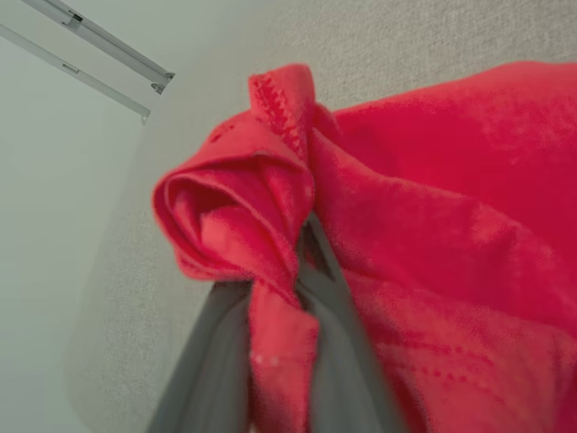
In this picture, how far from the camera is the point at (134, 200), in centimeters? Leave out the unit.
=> 49.6
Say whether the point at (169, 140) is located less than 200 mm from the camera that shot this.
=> No.
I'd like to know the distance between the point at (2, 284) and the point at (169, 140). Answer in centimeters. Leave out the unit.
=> 53.3
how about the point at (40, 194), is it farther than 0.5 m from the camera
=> Yes.
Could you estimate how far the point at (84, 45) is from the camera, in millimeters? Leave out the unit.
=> 992
